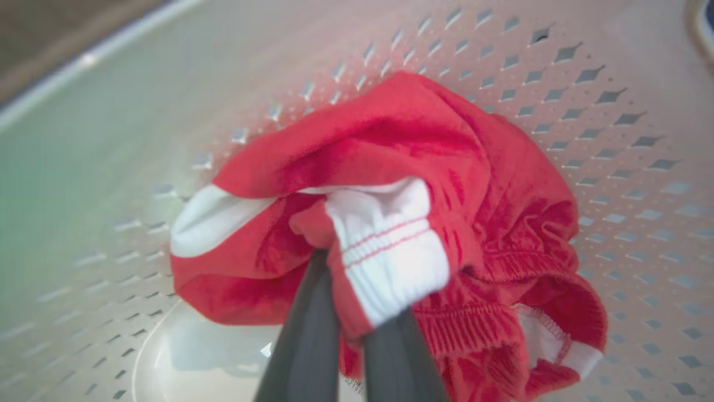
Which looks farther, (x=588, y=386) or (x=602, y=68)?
(x=588, y=386)

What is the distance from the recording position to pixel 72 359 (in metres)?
0.105

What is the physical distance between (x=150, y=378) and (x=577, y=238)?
0.255 meters

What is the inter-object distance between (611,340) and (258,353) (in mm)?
201

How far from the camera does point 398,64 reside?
0.113m

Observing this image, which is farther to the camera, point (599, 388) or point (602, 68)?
point (599, 388)

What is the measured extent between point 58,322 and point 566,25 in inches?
8.36

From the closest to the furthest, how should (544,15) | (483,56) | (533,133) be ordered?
1. (544,15)
2. (483,56)
3. (533,133)

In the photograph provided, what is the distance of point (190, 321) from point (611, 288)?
0.242m

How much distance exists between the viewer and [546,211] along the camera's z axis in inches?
5.70

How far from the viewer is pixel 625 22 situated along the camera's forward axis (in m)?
0.084

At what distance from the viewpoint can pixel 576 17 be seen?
0.090m

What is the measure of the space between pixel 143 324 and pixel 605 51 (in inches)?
9.36

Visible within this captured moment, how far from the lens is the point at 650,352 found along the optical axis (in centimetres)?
12.6

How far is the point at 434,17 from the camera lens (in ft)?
0.321

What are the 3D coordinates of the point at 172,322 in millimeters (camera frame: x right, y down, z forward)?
(-107, 75, 154)

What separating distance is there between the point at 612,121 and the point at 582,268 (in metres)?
0.093

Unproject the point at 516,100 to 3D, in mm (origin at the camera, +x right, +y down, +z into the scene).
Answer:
(77, -45, 129)

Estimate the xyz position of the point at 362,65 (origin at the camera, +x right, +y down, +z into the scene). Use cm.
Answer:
(0.2, -4.8, 10.1)

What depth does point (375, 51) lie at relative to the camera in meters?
0.100

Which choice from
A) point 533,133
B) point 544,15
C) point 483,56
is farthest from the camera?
point 533,133

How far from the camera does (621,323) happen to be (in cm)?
14.1

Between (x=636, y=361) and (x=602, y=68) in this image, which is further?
(x=636, y=361)
